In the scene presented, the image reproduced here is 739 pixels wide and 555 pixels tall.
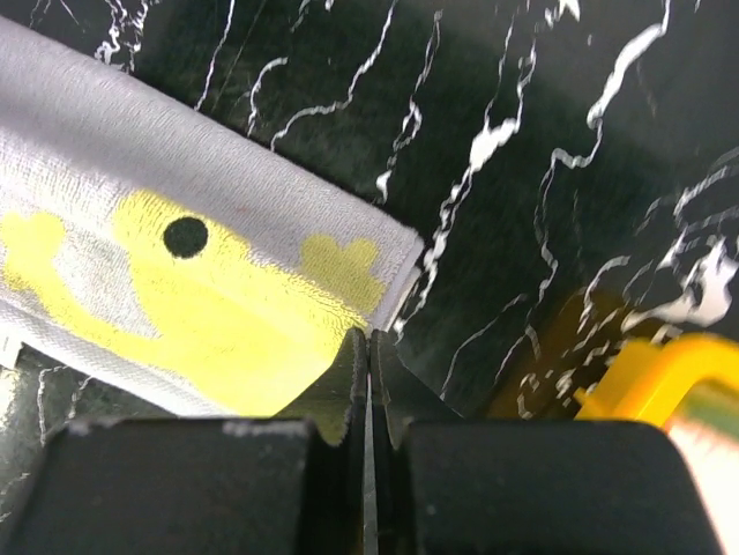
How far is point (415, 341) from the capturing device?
0.757 feet

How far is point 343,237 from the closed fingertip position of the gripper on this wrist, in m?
0.065

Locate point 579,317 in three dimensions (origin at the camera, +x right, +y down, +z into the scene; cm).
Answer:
(10.1, 1.7, 22.1)

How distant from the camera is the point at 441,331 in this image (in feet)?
0.751

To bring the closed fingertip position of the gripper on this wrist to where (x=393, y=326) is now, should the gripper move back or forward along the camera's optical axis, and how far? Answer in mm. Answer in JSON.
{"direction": "forward", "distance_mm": 81}

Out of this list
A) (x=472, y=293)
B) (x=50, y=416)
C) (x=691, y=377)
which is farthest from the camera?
(x=50, y=416)

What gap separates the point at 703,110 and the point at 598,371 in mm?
130

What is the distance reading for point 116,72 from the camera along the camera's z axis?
0.218 meters

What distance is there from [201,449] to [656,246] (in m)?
0.234

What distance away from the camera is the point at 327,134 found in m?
0.220

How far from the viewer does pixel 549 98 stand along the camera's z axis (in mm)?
208

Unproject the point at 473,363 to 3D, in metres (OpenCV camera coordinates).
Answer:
(0.051, 0.041, 0.230)

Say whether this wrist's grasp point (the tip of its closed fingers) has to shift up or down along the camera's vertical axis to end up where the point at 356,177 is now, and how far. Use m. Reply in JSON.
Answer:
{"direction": "up", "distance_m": 0.071}

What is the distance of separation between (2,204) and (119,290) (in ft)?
0.254

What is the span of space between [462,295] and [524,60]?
4.44 inches

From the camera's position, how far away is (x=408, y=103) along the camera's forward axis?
214mm

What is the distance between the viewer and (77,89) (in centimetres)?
20.8

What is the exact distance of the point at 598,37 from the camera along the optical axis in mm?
202

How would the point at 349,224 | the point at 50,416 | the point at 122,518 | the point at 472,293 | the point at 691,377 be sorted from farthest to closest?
the point at 50,416 > the point at 472,293 > the point at 349,224 > the point at 691,377 > the point at 122,518

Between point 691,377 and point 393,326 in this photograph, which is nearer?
point 691,377

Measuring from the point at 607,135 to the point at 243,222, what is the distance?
0.561ft

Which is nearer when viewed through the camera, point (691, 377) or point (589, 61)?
point (691, 377)

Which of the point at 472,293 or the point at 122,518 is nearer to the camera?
the point at 122,518

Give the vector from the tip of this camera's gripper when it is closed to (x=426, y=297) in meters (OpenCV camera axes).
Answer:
(0.028, -0.012, 0.078)

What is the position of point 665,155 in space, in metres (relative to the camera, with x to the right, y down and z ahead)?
(0.135, -0.059, 0.207)

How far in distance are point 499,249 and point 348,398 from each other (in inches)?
5.95

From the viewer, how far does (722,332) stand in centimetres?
21.6
